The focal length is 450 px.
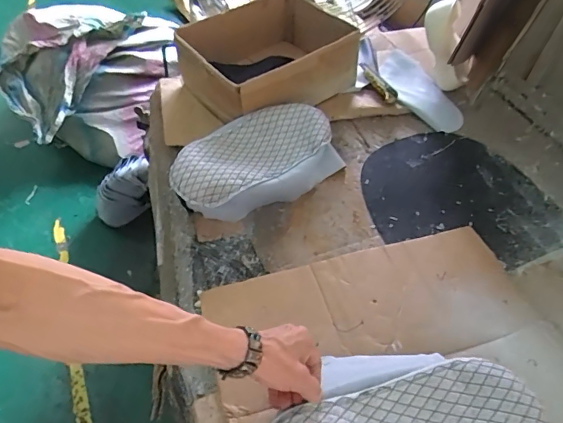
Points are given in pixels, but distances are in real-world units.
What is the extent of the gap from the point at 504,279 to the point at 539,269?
0.234ft

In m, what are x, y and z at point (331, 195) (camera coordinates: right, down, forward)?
(0.095, -0.031, 0.862)

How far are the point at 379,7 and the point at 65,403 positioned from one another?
1500 mm

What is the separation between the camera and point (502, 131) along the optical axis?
3.342ft

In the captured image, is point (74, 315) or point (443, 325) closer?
point (74, 315)

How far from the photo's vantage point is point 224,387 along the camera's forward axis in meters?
0.613

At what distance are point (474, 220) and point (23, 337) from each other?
0.745 metres

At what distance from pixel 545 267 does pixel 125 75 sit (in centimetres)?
162.3

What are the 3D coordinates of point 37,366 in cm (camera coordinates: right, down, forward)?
(-72.8, 46.3, 135.2)

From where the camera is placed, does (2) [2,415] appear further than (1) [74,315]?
Yes

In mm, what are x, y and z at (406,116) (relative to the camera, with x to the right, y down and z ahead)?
(281, -213, 1017)

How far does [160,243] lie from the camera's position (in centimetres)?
98.6

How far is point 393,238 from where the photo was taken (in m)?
0.809

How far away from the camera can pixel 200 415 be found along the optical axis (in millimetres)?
609

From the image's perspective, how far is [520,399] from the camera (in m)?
0.512

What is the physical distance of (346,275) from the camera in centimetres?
74.4

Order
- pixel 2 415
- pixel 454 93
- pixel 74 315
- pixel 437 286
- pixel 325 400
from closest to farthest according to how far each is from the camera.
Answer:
pixel 74 315, pixel 325 400, pixel 437 286, pixel 454 93, pixel 2 415

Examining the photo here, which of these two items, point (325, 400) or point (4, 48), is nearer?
point (325, 400)

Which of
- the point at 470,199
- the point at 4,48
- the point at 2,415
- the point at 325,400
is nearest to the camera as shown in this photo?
the point at 325,400

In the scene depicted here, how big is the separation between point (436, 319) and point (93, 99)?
161.4cm

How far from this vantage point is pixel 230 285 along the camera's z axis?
2.399ft

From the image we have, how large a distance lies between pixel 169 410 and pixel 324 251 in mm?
800

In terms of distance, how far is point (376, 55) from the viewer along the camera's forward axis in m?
1.150
